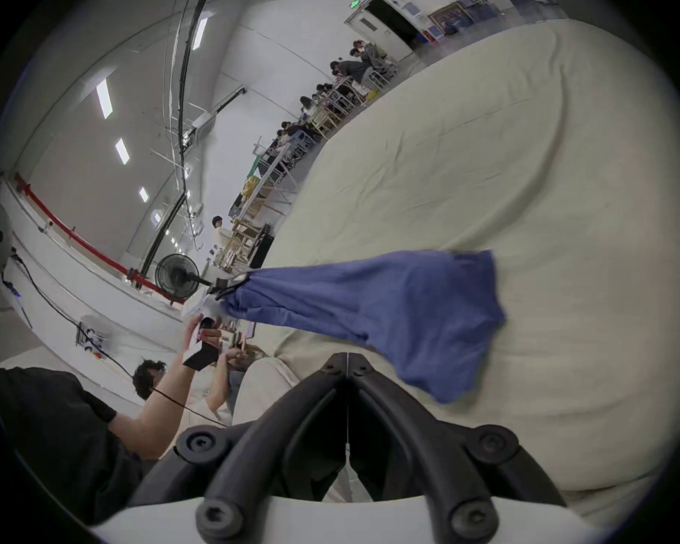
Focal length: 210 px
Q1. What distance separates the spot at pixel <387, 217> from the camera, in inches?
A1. 17.3 in.

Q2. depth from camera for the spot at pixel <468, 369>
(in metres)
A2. 0.181 m.

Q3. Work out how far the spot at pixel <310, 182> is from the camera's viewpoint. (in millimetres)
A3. 1187 mm.

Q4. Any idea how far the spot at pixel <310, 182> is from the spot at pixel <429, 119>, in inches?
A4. 33.3 in.

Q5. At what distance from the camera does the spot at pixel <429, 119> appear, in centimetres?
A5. 46.7 cm.

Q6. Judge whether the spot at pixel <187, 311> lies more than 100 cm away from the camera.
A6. No.

